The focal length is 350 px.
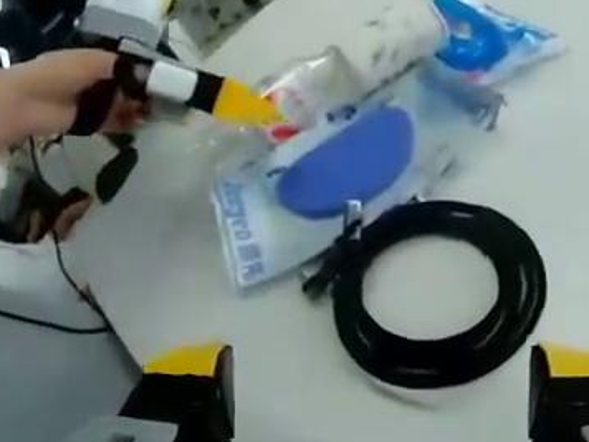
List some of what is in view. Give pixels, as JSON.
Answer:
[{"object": "black cable coil", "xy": [440, 292]}]

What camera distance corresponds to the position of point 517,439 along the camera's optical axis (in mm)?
108

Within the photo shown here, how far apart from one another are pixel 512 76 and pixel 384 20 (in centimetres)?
11.2

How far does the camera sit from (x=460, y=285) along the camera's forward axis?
0.16 m

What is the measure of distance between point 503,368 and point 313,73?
258 mm

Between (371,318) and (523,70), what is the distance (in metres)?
0.22

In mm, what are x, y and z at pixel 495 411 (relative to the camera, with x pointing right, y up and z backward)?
(83, -89, -121)

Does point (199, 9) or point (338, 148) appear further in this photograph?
point (199, 9)

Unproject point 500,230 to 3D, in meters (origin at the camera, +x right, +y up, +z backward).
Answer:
(0.104, -0.007, -0.157)

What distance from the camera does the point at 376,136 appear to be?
0.789 feet

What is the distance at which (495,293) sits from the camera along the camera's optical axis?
0.15 meters

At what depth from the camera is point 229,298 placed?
0.817 ft

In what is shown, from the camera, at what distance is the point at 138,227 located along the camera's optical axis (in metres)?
0.39

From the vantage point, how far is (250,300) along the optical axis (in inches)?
9.32

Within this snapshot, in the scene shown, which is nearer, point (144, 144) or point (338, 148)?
point (338, 148)

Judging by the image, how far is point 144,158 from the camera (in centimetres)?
51.7

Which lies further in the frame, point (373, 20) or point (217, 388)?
point (373, 20)

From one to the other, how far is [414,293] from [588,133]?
15.3 cm
